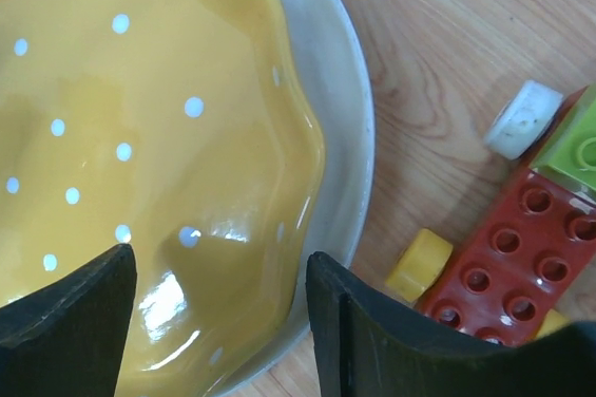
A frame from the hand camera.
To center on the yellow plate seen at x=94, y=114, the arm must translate left.
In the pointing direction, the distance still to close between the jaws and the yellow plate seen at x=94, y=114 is 53mm.
